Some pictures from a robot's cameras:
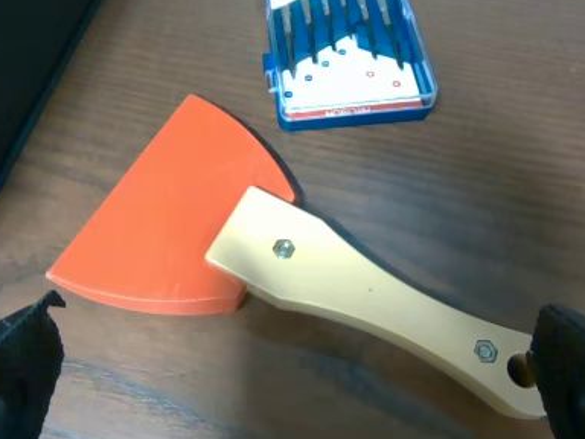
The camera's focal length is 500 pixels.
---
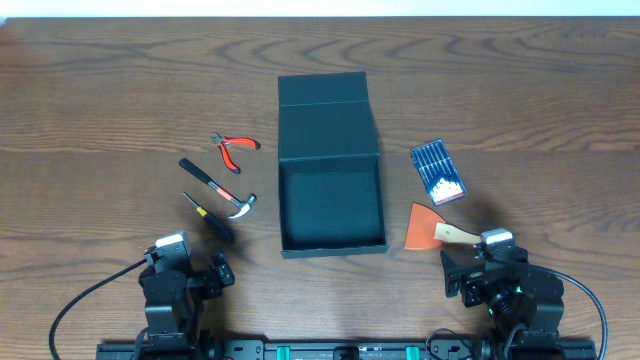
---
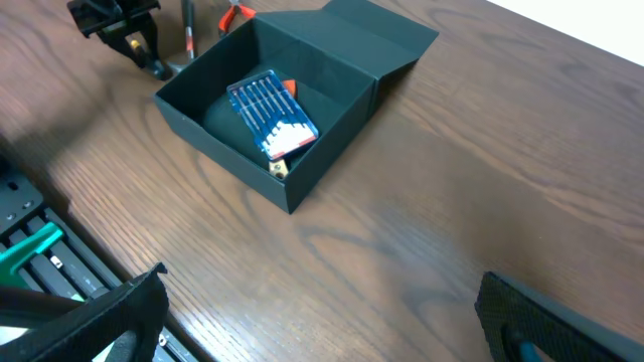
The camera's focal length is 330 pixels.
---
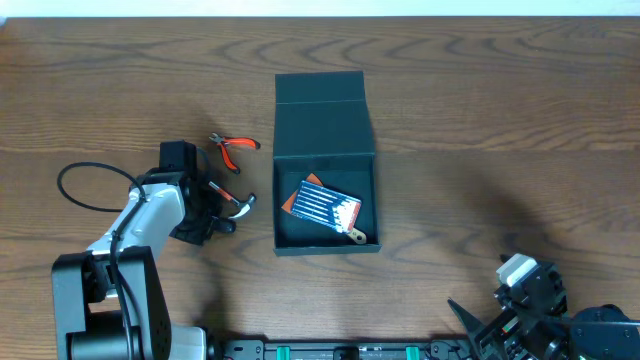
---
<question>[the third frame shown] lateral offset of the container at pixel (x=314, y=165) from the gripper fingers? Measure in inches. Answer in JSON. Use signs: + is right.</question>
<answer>{"right_in": -0.3}</answer>
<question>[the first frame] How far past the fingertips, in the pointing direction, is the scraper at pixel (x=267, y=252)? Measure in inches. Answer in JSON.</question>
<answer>{"estimate_in": 3.1}</answer>
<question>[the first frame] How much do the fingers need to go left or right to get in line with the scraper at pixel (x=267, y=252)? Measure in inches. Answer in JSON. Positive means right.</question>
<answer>{"right_in": -0.4}</answer>
